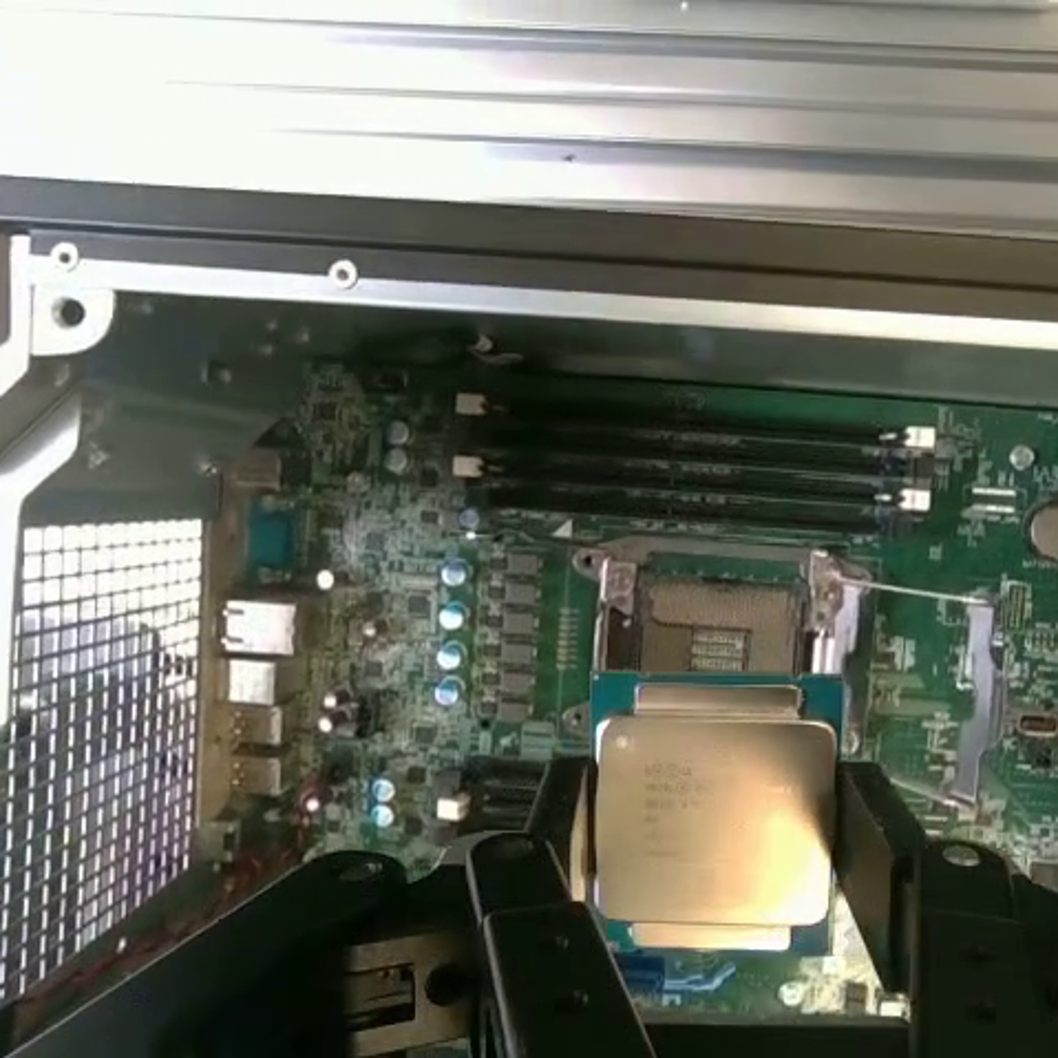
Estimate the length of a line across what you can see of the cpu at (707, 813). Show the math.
Actual size ≈ 4.5 cm
Edges: (702, 951), (713, 675)
Size in pixels = √((713 - 702)² + (951 - 675)²) = 276 px
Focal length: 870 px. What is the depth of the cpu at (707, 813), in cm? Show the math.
Distance = focal length × actual size / size in pixels = 870 × 4.5 / 276 = 14.2 cm
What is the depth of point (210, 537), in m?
0.277
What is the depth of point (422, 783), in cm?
31.1
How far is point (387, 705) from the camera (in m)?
0.310
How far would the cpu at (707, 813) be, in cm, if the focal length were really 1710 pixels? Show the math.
Distance = focal length × actual size / size in pixels = 1710 × 4.5 / 276 = 27.9 cm
